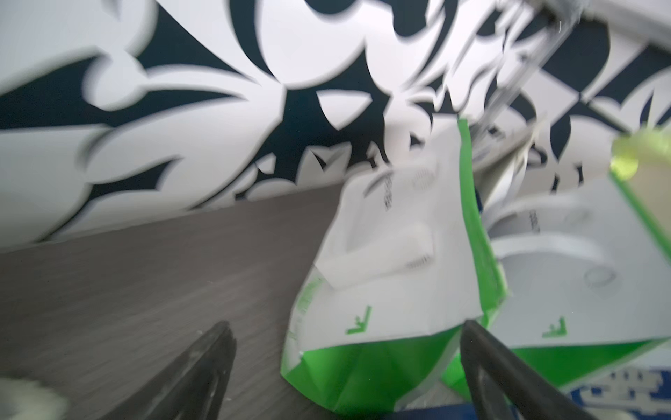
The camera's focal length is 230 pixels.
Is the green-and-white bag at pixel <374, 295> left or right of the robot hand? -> right
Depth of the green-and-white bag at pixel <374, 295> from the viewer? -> 171 millimetres
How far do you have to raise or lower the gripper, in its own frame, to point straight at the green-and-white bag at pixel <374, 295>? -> down by 46 millimetres
